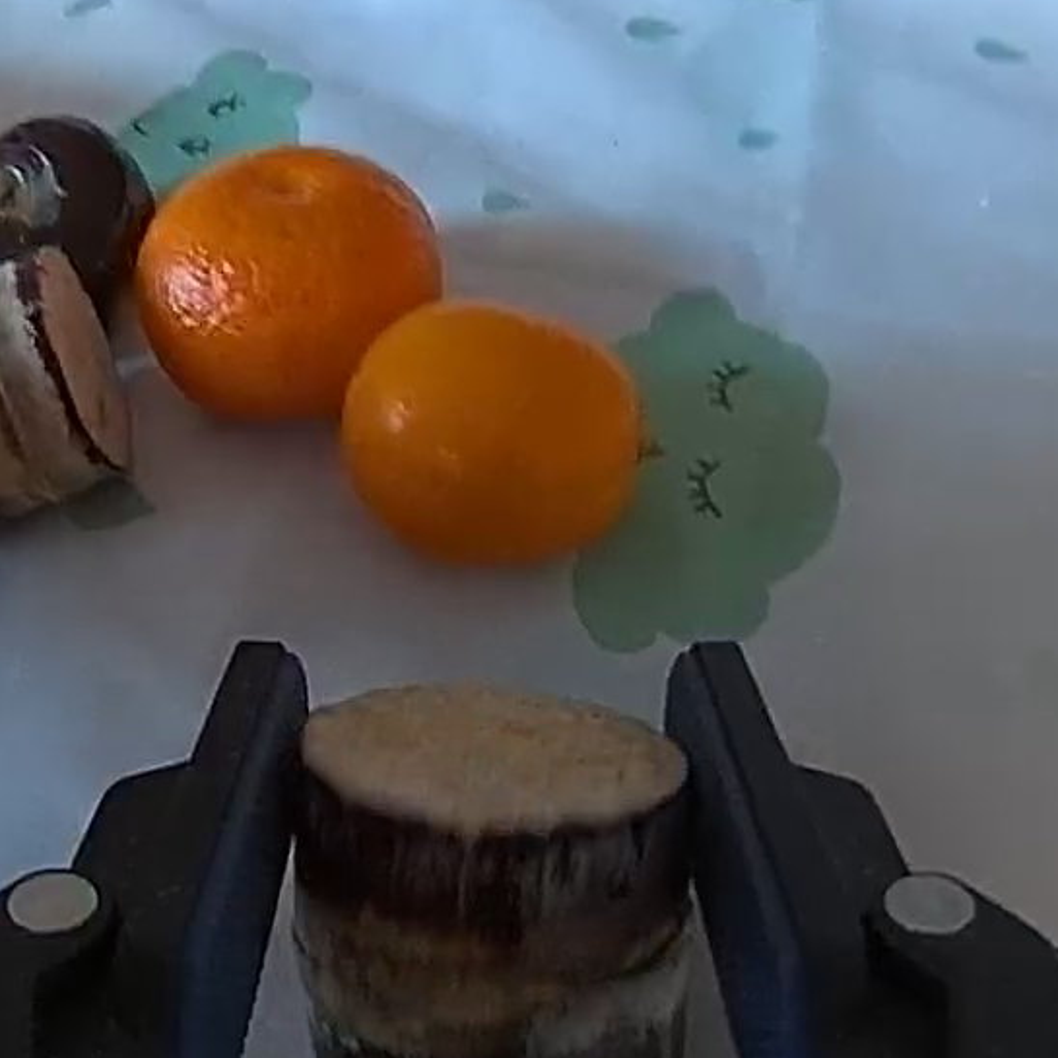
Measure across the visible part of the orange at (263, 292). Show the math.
Real span ≈ 4.5 cm
Opposite edges: (181, 390), (373, 163)
Apparent span = √((373 − 181)² + (390 − 163)²) = 297 px
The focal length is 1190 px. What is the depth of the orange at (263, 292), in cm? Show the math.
Depth = focal length × real span / apparent span = 1190 × 4.5 / 297 = 18.0 cm
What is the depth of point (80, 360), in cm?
16.6
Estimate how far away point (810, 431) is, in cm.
17.9
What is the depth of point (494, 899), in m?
0.092
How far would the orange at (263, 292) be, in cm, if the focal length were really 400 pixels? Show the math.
Depth = focal length × real span / apparent span = 400 × 4.5 / 297 = 6.1 cm
